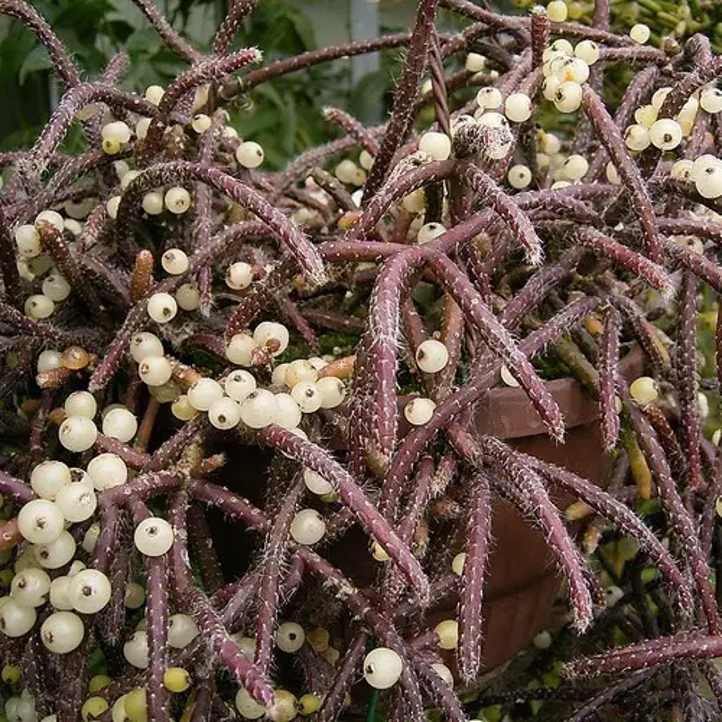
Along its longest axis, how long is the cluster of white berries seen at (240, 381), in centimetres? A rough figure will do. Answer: 5 cm.
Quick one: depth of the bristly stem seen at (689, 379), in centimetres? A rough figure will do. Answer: 37 cm.
